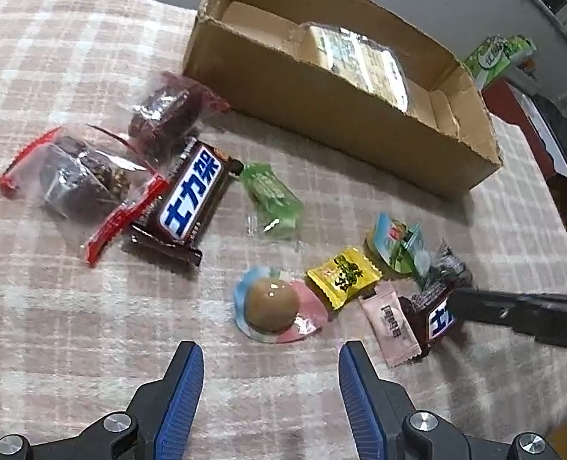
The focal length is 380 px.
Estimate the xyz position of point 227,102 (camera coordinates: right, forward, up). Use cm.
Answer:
(-3.4, 22.3, 8.0)

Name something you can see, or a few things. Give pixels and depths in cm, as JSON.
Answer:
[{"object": "cardboard box", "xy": [329, 105], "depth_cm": 23.4}]

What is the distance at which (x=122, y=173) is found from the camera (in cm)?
17.1

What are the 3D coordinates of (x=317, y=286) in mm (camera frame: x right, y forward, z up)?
(19, 208, -31)

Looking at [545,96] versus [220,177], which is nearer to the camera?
[220,177]

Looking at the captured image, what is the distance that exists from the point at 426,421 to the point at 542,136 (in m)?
1.079

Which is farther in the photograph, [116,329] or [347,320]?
[347,320]

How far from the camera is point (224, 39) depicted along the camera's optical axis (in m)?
0.197

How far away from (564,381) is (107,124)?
0.464 metres

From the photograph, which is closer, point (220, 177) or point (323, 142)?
point (220, 177)

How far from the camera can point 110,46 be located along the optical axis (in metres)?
0.233

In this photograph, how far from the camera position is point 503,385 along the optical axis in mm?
242

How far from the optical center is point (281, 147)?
25.4 centimetres

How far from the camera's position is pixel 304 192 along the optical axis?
244 millimetres

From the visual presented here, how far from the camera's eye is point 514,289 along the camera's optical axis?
0.301 metres

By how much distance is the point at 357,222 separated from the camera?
0.252 meters

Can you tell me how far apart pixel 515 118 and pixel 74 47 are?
0.926m

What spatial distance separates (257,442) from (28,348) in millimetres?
115
